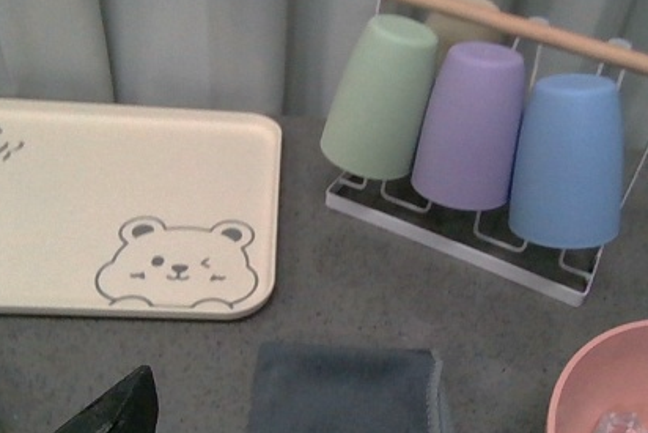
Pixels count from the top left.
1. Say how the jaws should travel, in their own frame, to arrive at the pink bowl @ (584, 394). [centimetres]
right: 11.9 / down: 17.1 / forward: 17.6
